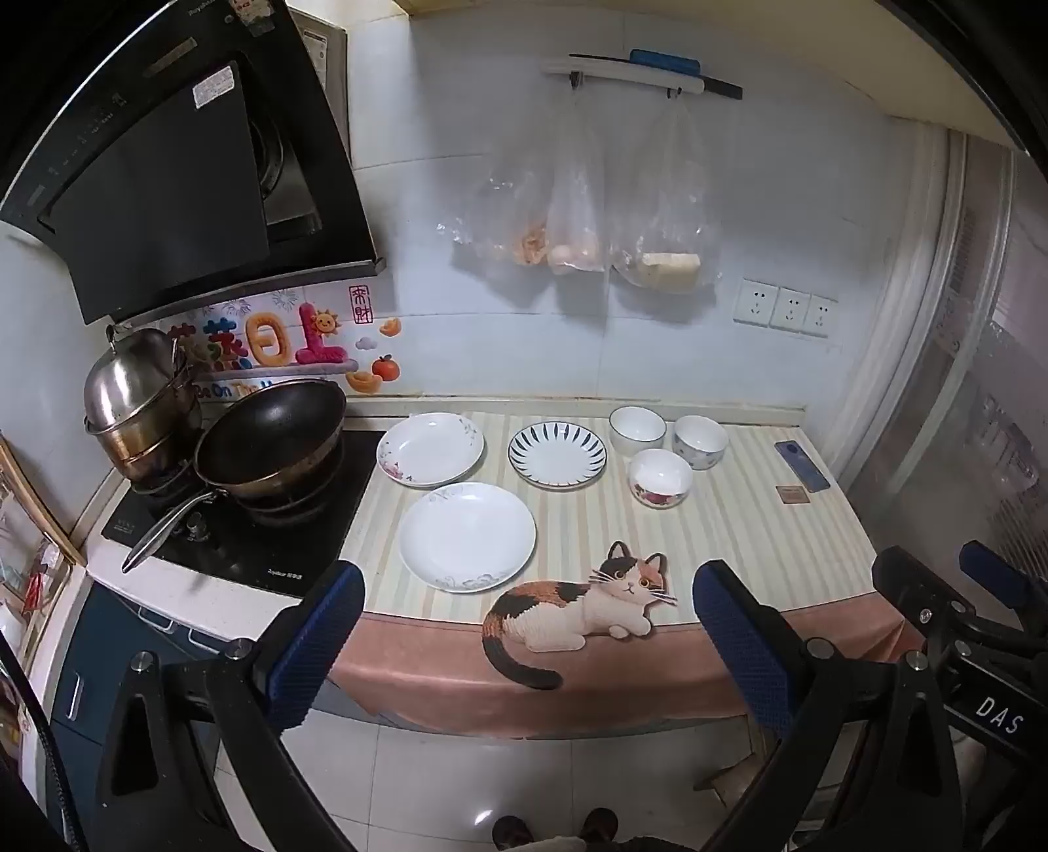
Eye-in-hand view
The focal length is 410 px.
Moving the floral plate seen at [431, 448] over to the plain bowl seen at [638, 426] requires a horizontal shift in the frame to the right.
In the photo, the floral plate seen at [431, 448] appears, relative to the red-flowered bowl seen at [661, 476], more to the left.
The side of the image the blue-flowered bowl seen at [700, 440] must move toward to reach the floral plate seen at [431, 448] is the left.
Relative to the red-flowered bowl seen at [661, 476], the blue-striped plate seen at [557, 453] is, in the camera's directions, 0.180 meters to the left, 0.040 meters up and 0.085 meters forward.
